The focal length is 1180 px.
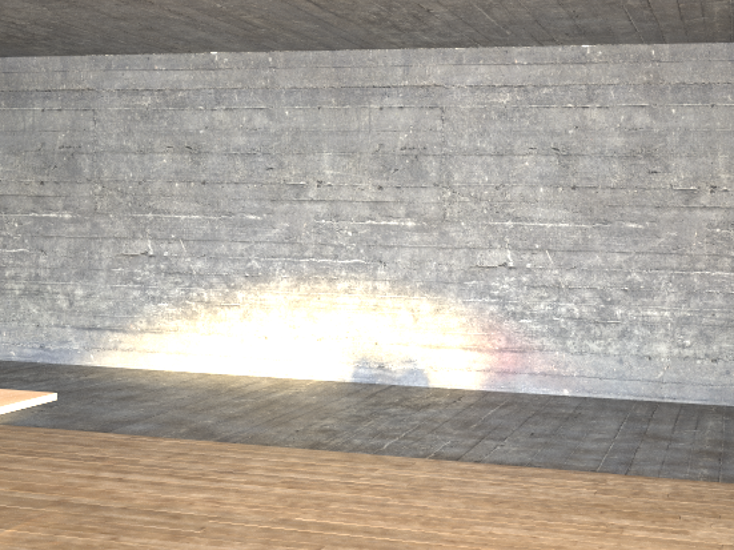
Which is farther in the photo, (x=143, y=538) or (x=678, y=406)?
(x=678, y=406)

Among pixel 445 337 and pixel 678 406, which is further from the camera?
pixel 445 337

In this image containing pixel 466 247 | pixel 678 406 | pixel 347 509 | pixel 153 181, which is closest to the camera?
pixel 347 509

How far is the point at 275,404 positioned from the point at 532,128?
2784 mm

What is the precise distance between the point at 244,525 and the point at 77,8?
4.18 meters

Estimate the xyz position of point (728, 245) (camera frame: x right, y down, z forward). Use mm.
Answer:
(2578, -210, 8335)

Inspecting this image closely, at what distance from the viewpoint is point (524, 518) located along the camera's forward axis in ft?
15.8

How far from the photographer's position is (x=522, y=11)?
7229 mm

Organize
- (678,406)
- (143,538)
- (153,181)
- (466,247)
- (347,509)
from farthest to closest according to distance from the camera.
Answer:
(153,181)
(466,247)
(678,406)
(347,509)
(143,538)

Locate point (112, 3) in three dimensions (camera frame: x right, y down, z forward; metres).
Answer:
(-1.59, -1.70, 7.31)

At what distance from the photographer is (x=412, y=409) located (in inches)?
314

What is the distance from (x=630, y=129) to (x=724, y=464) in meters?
2.99

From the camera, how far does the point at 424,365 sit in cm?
906

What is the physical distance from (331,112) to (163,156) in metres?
1.49

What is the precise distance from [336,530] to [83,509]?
107 centimetres

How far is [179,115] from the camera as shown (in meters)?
9.60

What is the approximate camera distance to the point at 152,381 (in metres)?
9.08

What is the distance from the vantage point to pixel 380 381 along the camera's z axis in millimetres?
9174

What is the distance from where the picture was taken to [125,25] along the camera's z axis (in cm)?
820

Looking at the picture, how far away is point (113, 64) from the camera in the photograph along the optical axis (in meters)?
9.76

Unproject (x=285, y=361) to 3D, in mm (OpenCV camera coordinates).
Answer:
(-643, 682, 9406)

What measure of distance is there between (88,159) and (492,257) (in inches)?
139

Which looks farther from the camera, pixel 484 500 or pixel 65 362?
pixel 65 362
